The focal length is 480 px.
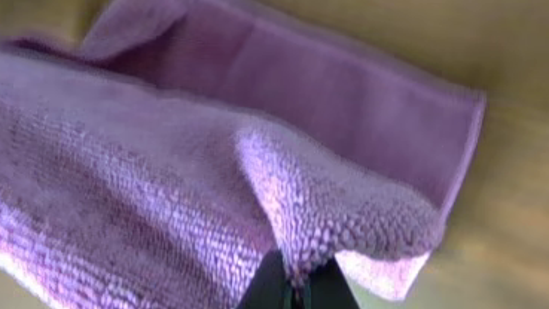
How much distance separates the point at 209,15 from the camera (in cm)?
29.2

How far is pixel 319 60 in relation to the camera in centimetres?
26.7

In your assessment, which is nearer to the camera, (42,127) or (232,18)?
(42,127)

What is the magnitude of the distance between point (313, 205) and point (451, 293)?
0.541 ft

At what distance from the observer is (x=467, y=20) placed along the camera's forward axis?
245 millimetres

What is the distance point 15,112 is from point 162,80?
0.445 ft

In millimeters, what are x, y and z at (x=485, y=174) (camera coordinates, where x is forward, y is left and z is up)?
(236, -105, -10)

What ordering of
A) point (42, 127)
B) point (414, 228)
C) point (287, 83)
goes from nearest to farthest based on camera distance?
point (414, 228) < point (42, 127) < point (287, 83)

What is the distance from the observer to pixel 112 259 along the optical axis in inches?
5.15

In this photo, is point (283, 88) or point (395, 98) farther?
point (283, 88)

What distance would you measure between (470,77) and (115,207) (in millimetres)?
186

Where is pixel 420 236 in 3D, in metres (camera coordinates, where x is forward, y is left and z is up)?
(0.104, -0.031, -0.018)

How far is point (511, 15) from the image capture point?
23.8 centimetres

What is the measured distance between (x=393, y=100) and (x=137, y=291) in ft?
0.56

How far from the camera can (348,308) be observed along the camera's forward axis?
7.0cm

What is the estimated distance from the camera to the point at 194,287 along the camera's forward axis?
124 millimetres

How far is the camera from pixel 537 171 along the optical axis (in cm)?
22.8

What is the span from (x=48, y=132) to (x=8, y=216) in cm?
2.8

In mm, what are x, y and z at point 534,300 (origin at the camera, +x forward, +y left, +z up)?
(224, -121, -68)

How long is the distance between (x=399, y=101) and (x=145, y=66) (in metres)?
0.15

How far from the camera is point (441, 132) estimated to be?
0.24 meters

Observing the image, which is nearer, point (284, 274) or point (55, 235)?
point (284, 274)

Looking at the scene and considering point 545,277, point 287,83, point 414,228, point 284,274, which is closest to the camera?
point 284,274
